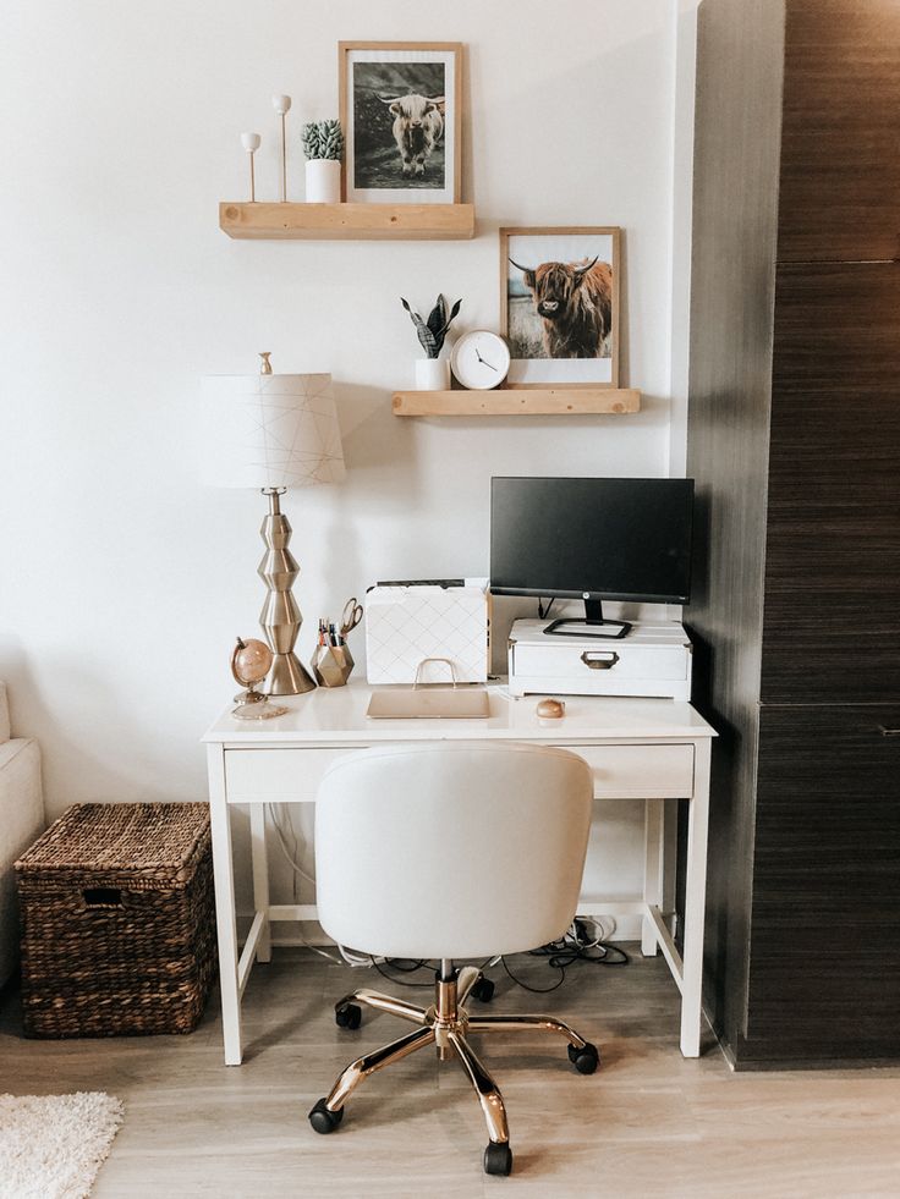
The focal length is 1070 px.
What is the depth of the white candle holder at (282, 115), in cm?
250.4
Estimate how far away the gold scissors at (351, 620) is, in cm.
268.0
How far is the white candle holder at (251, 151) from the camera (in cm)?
250.6
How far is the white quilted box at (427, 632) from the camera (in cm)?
253.5
